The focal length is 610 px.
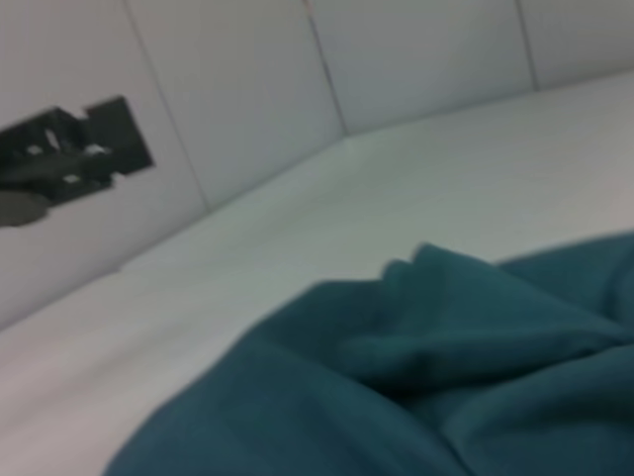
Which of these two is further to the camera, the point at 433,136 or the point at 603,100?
the point at 433,136

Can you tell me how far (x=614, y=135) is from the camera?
2.003 ft

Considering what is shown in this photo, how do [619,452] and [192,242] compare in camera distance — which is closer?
[619,452]

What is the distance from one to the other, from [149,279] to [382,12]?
2.181ft

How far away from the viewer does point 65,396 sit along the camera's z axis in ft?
1.54

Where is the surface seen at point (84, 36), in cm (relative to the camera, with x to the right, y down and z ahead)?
(-31.8, -27.5, 85.1)

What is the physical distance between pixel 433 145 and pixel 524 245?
1.567 ft

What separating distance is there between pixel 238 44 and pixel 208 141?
0.19 metres

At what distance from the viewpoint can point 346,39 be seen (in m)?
1.16

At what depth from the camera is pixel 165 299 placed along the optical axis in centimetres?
62.0

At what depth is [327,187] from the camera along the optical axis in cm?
86.3

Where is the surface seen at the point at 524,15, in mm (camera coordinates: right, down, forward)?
(322, -346, 958)

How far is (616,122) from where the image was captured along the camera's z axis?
25.78 inches

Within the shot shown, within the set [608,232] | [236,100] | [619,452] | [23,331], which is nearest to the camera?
[619,452]

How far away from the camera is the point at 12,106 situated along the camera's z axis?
2.557ft

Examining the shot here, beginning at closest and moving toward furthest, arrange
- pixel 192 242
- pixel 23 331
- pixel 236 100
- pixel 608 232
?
pixel 608 232
pixel 23 331
pixel 192 242
pixel 236 100

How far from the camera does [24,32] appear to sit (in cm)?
79.0

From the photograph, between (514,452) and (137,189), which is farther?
(137,189)

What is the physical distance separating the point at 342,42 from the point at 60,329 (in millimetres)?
768

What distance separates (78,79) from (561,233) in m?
0.68

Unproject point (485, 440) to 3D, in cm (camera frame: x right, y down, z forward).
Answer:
(6.7, 8.1, 24.5)

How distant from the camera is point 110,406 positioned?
0.42 m

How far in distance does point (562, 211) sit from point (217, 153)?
0.67m
